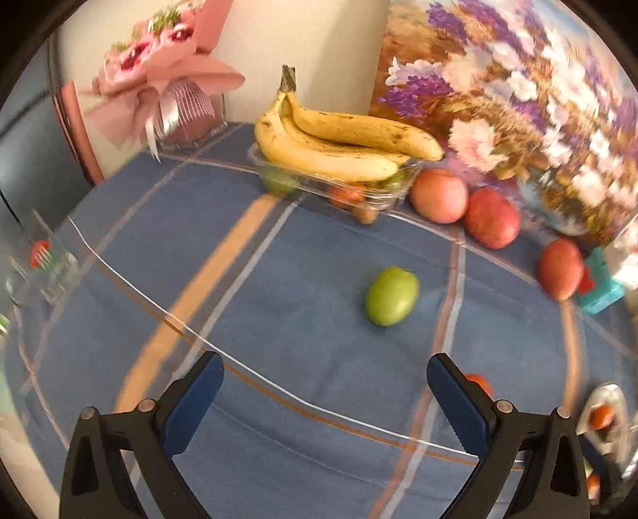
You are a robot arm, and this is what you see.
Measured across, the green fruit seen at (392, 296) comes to 3.9 cm.
